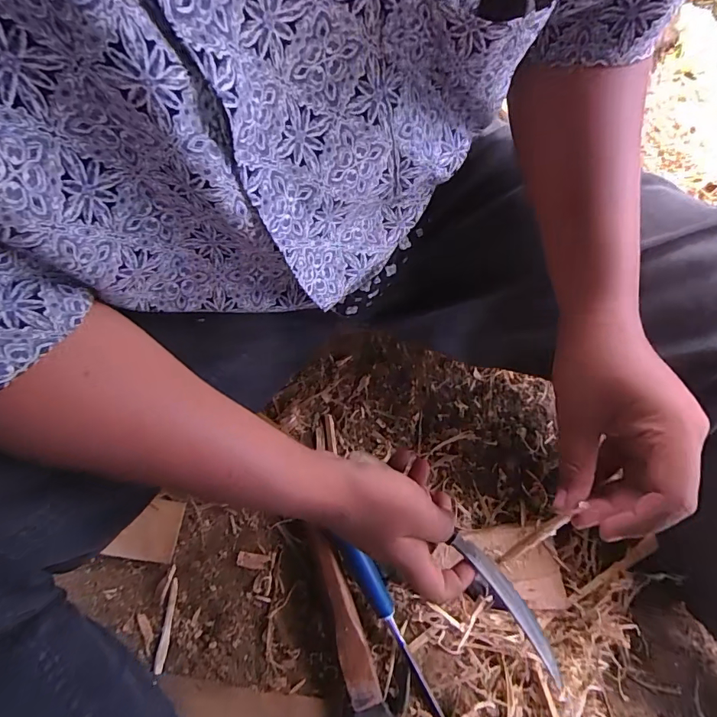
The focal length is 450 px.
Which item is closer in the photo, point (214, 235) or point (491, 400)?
point (214, 235)

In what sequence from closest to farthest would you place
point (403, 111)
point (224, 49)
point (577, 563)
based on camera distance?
point (224, 49) → point (403, 111) → point (577, 563)

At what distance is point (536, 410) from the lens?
1.815 ft

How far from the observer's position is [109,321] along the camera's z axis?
0.866 ft

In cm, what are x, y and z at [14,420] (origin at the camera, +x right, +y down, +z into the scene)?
(-18.9, 3.4, 24.6)

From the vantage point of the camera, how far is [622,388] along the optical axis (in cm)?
26.8

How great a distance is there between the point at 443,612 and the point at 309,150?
1.476 feet

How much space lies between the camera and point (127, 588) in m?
0.46

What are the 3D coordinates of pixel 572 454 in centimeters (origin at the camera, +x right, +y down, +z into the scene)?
(13.6, 6.1, 28.5)

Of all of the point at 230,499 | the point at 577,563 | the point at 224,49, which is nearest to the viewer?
the point at 224,49

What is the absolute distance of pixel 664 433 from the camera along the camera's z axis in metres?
0.25

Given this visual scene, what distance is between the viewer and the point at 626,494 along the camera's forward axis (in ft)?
0.90

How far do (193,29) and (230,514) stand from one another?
43.8 cm

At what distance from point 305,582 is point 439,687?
16.8cm

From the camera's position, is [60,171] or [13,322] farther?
[13,322]

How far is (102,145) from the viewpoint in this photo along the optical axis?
0.628 ft

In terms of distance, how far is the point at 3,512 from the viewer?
24.9 centimetres

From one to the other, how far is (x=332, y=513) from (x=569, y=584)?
1.190 ft

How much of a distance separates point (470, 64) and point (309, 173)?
0.315 ft

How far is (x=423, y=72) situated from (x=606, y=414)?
0.740 ft

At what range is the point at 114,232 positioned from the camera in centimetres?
22.2

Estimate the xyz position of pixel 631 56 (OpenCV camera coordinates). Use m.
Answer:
(0.165, -0.183, 0.271)

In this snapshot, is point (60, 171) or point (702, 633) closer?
point (60, 171)
